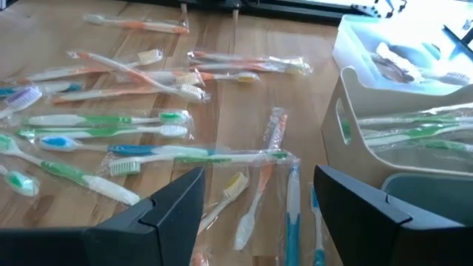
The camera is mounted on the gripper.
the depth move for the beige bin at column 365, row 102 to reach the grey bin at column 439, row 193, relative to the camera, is closer
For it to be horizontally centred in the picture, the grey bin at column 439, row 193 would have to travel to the left.
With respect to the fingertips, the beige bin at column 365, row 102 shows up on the right side of the frame.
